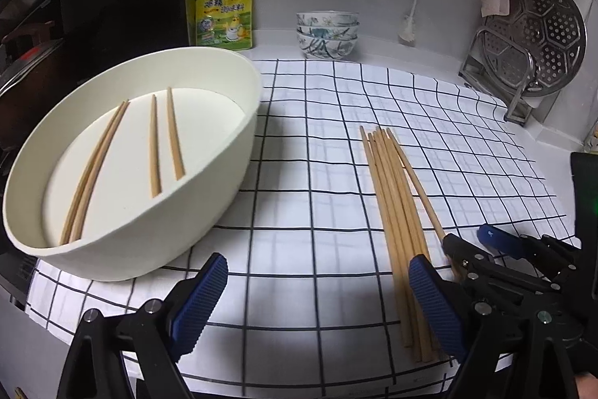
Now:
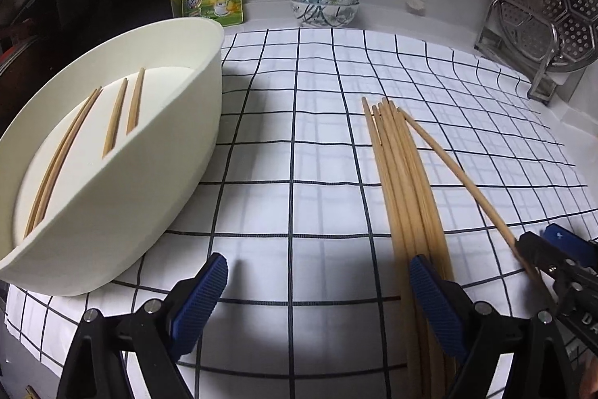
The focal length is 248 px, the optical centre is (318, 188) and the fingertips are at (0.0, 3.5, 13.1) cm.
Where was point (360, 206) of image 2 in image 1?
[361, 208]
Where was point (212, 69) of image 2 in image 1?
[253, 113]
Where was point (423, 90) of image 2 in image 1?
[409, 118]
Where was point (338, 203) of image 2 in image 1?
[345, 207]
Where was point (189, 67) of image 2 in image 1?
[219, 93]
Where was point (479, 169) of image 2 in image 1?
[452, 183]
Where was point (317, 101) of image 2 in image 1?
[324, 128]
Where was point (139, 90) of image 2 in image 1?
[172, 110]
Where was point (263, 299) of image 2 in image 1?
[295, 274]
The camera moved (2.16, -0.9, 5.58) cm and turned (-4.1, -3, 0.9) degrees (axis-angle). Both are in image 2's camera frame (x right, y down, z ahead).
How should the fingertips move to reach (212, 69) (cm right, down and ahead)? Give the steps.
In image 1: (253, 113)
Lens distortion: too large to triangulate
Estimated depth ≈ 11.5 cm
Right of the camera ≈ -5.8 cm
Down from the camera ≈ -6.5 cm
Offset = (right, down, depth) − fingertips = (-5.8, -6.5, 11.5) − (0.0, 3.5, 13.1) = (-5.8, -10.0, -1.6) cm
Would the fingertips close on that exact spot? no
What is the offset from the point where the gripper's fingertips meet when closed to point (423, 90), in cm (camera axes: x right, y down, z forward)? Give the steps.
In image 1: (409, 118)
Lens distortion: too large to triangulate
Estimated depth ≈ 26.0 cm
Right of the camera ≈ 12.5 cm
Down from the camera ≈ -11.8 cm
Offset = (right, down, depth) − fingertips = (12.5, -11.8, 26.0) − (0.0, 3.5, 13.1) = (12.5, -15.3, 12.9) cm
Would the fingertips close on that exact spot? no
